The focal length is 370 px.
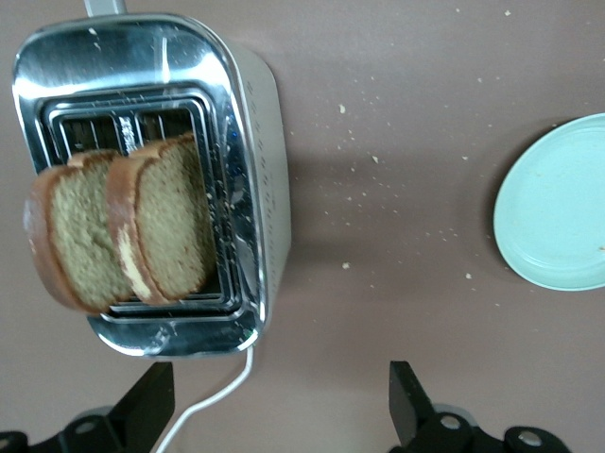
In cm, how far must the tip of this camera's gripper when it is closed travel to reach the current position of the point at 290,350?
35.6

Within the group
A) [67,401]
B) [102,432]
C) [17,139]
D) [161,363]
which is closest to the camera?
[102,432]

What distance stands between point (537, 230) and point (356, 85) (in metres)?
0.264

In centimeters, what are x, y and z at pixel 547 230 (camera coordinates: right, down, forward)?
(27.8, 0.0, 41.7)

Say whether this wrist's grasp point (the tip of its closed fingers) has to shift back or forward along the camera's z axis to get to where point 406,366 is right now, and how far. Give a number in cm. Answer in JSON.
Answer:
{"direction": "back", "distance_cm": 2.0}

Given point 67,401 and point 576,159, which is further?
point 67,401

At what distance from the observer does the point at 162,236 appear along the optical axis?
230 millimetres

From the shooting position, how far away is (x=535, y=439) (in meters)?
0.093

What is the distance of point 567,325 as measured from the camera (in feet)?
1.525

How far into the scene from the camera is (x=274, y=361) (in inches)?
20.23

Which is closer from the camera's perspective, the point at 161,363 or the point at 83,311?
the point at 161,363

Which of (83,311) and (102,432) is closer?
(102,432)

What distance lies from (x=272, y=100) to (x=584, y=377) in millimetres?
539

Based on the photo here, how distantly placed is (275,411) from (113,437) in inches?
19.50

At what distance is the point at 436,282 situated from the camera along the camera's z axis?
456 millimetres

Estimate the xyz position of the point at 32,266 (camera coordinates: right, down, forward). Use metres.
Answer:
(-0.365, 0.048, 0.485)

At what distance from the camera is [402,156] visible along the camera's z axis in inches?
16.00

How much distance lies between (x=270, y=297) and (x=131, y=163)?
0.463 feet

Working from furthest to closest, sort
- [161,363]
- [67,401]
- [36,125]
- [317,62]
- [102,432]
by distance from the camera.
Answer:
[67,401] → [317,62] → [36,125] → [161,363] → [102,432]

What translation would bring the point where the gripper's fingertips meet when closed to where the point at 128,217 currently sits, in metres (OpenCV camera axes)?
(-0.089, -0.070, 0.039)

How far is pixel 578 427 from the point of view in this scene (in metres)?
0.519

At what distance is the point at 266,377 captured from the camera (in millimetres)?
523

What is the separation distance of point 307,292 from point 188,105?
301 millimetres

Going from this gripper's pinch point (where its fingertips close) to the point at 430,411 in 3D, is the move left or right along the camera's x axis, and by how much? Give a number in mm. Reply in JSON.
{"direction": "right", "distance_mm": 50}

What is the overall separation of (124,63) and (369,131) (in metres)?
0.254

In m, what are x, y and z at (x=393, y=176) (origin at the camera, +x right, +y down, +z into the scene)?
(0.100, -0.061, 0.415)

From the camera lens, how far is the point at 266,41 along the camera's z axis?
1.231ft
